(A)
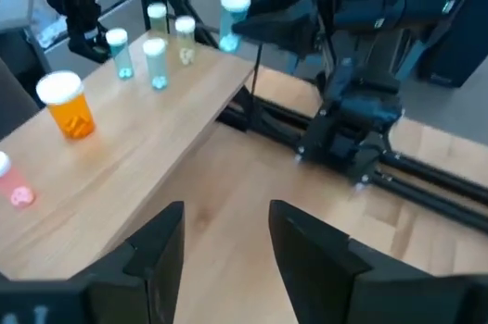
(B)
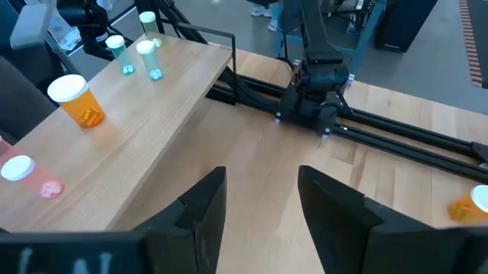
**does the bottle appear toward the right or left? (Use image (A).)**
left

